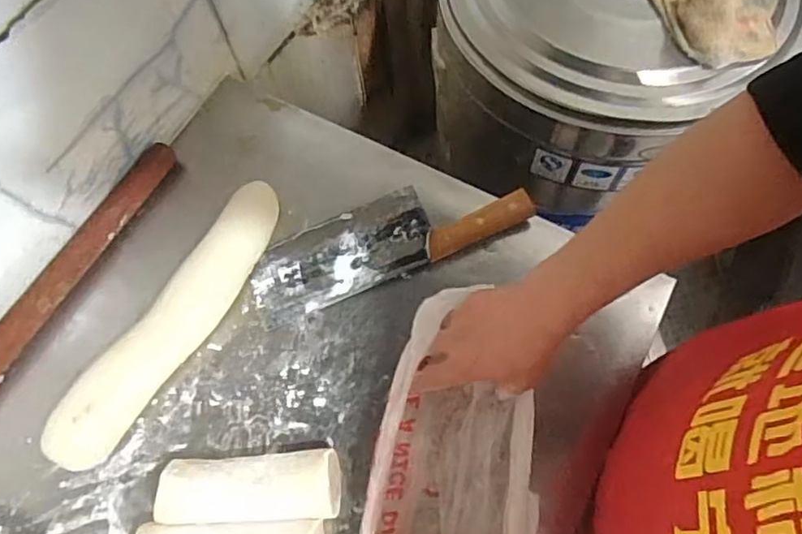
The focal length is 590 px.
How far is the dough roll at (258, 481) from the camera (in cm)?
54.5
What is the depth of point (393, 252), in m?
0.628
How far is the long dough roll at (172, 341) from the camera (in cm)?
60.5
